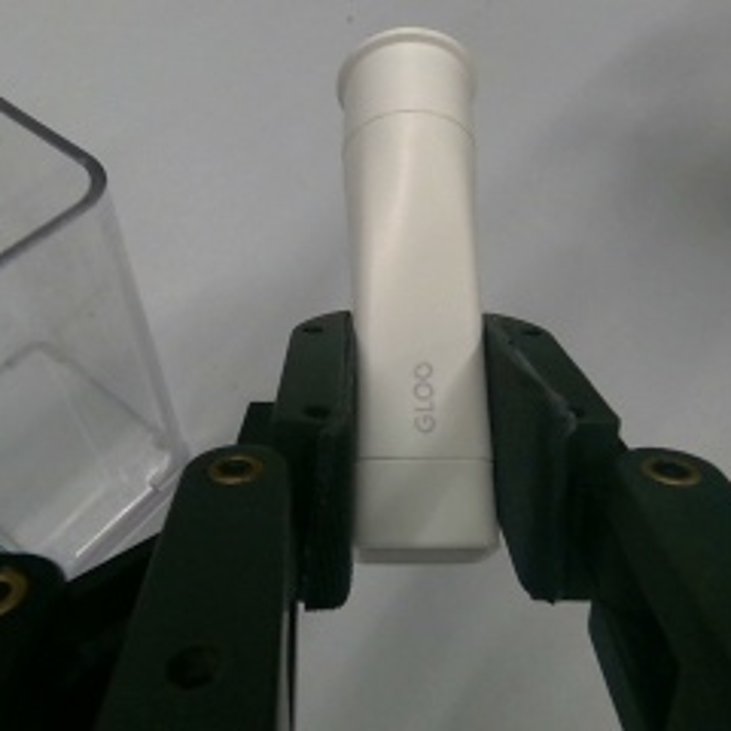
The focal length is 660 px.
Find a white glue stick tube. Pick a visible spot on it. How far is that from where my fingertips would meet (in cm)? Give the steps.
Where the fingertips would meet: pixel (430, 377), depth ≈ 11.2 cm
White glue stick tube: pixel (421, 473), depth ≈ 8.9 cm
Ahead = object depth - fingertip depth = 8.9 - 11.2 = -2.3 cm
Right of the fingertips ≈ -0.3 cm
Down from the fingertips ≈ 1.2 cm
Straight-line distance = sqrt(ahead^2 + right^2 + down^2) = sqrt((-2.3)^2 + (-0.3)^2 + 1.2^2) = 2.6 cm
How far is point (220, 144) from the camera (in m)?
0.224
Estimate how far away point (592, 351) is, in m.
0.190
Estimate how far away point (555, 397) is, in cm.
7.7
